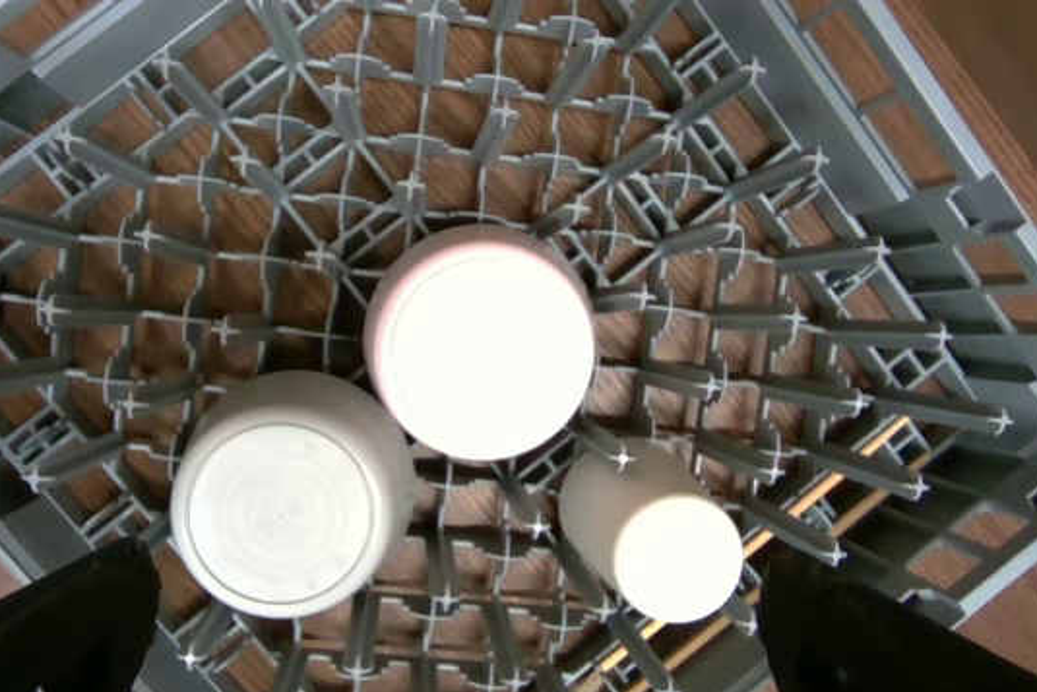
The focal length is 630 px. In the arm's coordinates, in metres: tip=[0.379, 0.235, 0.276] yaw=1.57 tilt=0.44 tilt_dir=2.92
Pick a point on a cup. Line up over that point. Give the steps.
Cup: pixel (654, 534)
Going straight down, the gripper lands at: (415, 414)
Offset right in the picture ~ 0.103 m
Offset up in the picture ~ -0.050 m
Picture right, in the arm's axes = (cos(yaw), sin(yaw)) = (cos(1.57), sin(1.57)) = (0.001, 1.000)
Picture up, in the arm's axes = (-sin(yaw), cos(yaw)) = (-1.000, 0.001)
Move = offset right * picture right + offset up * picture up = 0.103 * (0.001, 1.000) + (-0.050) * (-1.000, 0.001) = (0.050, 0.103) m
New position = tip + move = (0.379, 0.235) + (0.050, 0.103) = (0.429, 0.338) m
Distance to move = sqrt(0.050**2 + 0.103**2) = 0.114 m
Lined up already (within 0.02 m)? 0.114 >= 0.02, so no
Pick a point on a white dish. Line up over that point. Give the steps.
White dish: pixel (479, 347)
Going straight down, the gripper lands at: (415, 414)
Offset right in the picture ~ 0.028 m
Offset up in the picture ~ 0.029 m
Picture right, in the arm's axes = (cos(yaw), sin(yaw)) = (cos(1.57), sin(1.57)) = (0.001, 1.000)
Picture up, in the arm's axes = (-sin(yaw), cos(yaw)) = (-1.000, 0.001)
Move = offset right * picture right + offset up * picture up = 0.028 * (0.001, 1.000) + 0.029 * (-1.000, 0.001) = (-0.029, 0.028) m
New position = tip + move = (0.379, 0.235) + (-0.029, 0.028) = (0.350, 0.263) m
Distance to move = sqrt((-0.029)**2 + 0.028**2) = 0.040 m
Lined up already (within 0.02 m)? 0.040 >= 0.02, so no
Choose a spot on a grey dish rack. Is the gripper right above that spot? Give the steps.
Grey dish rack: pixel (14, 214)
Going straight down, the gripper lands at: (415, 414)
Offset right in the picture ~ -0.201 m
Offset up in the picture ~ 0.094 m
Picture right, in the arm's axes = (cos(yaw), sin(yaw)) = (cos(1.57), sin(1.57)) = (0.001, 1.000)
Picture up, in the arm's axes = (-sin(yaw), cos(yaw)) = (-1.000, 0.001)
Move = offset right * picture right + offset up * picture up = -0.201 * (0.001, 1.000) + 0.094 * (-1.000, 0.001) = (-0.094, -0.201) m
New position = tip + move = (0.379, 0.235) + (-0.094, -0.201) = (0.285, 0.034) m
Distance to move = sqrt((-0.094)**2 + (-0.201)**2) = 0.222 m
Lined up (within 0.02 m)? 0.222 >= 0.02, so no
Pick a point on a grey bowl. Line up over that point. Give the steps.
Grey bowl: pixel (289, 499)
Going straight down, the gripper lands at: (415, 414)
Offset right in the picture ~ -0.055 m
Offset up in the picture ~ -0.038 m
Picture right, in the arm's axes = (cos(yaw), sin(yaw)) = (cos(1.57), sin(1.57)) = (0.001, 1.000)
Picture up, in the arm's axes = (-sin(yaw), cos(yaw)) = (-1.000, 0.001)
Move = offset right * picture right + offset up * picture up = -0.055 * (0.001, 1.000) + (-0.038) * (-1.000, 0.001) = (0.038, -0.055) m
New position = tip + move = (0.379, 0.235) + (0.038, -0.055) = (0.417, 0.180) m
Distance to move = sqrt(0.038**2 + (-0.055)**2) = 0.067 m
Lined up already (within 0.02 m)? 0.067 >= 0.02, so no
